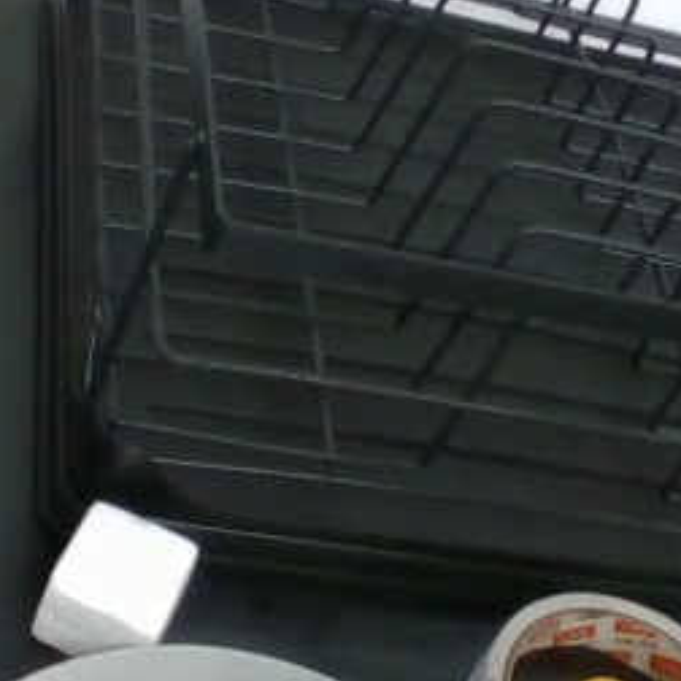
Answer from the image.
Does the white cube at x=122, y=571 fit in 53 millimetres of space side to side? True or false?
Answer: true
